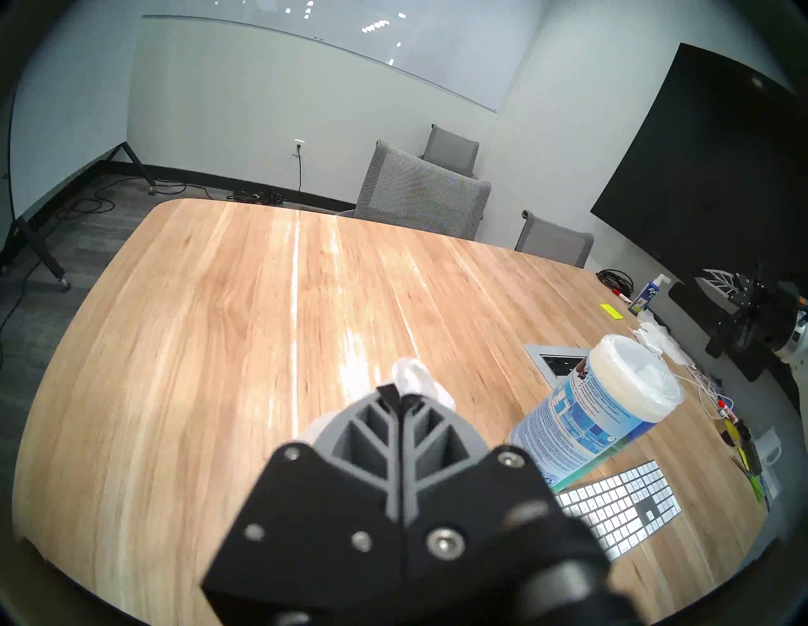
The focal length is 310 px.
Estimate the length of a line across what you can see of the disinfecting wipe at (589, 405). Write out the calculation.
True size ≈ 9.5 cm
Opposite edges: (564, 379), (626, 443)
Size in pixels = sqrt((626 - 564)^2 + (443 - 379)^2) = 89 px
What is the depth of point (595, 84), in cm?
155.1
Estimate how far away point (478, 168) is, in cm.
265.2
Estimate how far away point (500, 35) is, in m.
2.007
